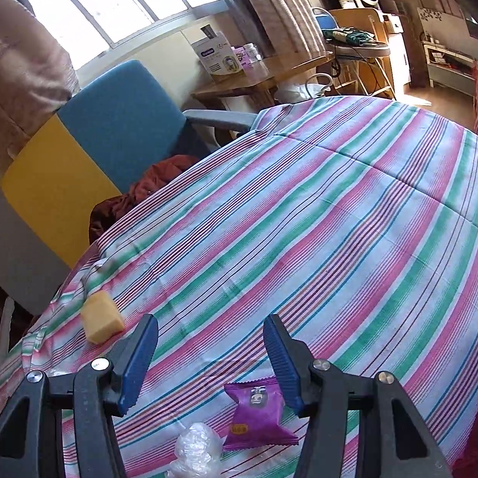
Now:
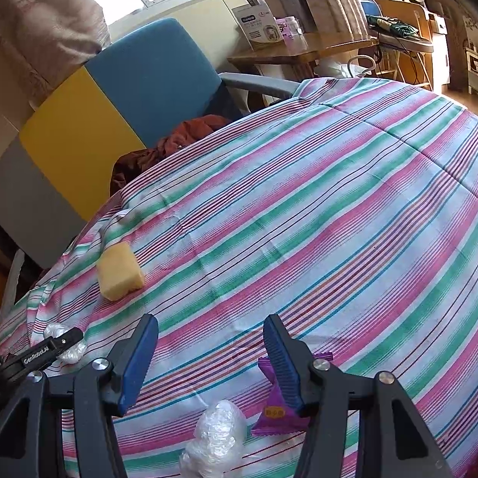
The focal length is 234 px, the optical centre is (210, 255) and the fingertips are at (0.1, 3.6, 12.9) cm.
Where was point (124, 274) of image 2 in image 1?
[106, 319]
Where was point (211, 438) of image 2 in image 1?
[187, 455]
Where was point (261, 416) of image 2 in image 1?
[229, 434]
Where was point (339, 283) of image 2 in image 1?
[294, 310]
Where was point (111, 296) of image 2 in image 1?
[96, 339]
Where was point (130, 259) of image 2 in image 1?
[110, 305]
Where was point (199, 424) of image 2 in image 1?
[176, 445]
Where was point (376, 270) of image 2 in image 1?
[329, 293]
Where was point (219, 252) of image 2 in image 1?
[186, 293]
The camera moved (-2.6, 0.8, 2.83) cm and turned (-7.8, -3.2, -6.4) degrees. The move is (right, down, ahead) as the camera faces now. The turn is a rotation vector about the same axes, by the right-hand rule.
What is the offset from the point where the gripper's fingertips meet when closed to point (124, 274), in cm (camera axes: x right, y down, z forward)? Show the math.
In image 1: (106, 319)
Lens distortion: too large to triangulate
Depth ≈ 26.3 cm
Right of the camera ≈ -10.1 cm
Down from the camera ≈ 2.2 cm
From the fingertips = (right, down, depth) − fingertips = (-10.1, 2.2, 26.3) − (0.1, 3.6, 12.9) = (-10.2, -1.4, 13.4) cm
Between the fingers? no
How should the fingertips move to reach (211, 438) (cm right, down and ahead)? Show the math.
In image 1: (187, 455)
Lens distortion: too large to triangulate
Depth ≈ 12.4 cm
Right of the camera ≈ 0.1 cm
Down from the camera ≈ 12.5 cm
From the fingertips = (right, down, depth) − fingertips = (0.1, 12.5, 12.4) − (0.1, 3.6, 12.9) = (0.0, 8.9, -0.5) cm
Between the fingers? no
